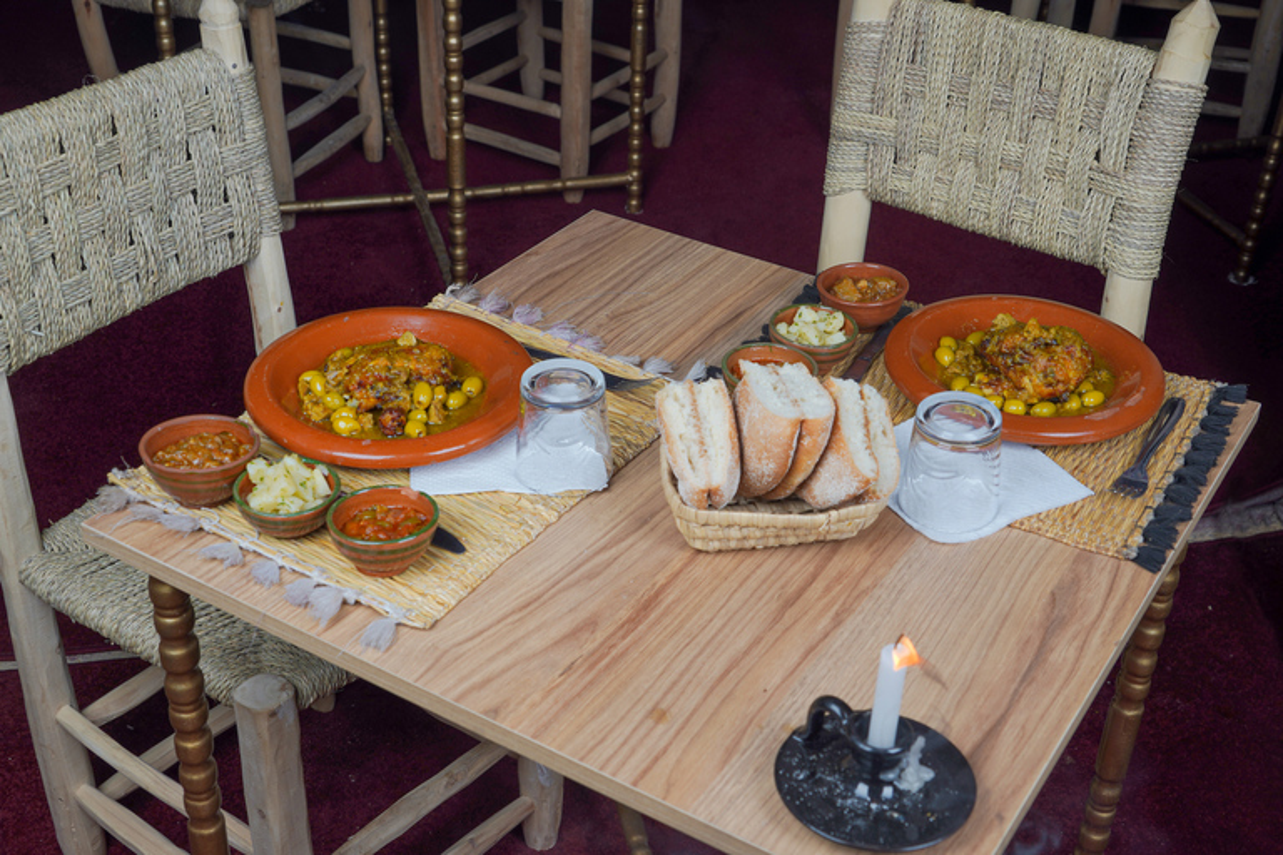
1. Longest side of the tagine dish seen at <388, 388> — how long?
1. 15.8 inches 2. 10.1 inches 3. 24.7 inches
2
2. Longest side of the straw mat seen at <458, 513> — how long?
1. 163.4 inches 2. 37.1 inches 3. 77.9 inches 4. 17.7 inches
4
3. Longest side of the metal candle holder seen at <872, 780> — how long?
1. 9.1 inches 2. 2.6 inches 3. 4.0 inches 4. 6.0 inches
4
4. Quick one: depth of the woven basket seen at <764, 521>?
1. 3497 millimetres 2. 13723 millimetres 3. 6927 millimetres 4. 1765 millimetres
4
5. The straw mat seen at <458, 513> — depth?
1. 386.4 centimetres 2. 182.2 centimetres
2
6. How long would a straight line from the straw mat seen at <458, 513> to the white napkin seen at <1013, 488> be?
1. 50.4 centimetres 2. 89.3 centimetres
1
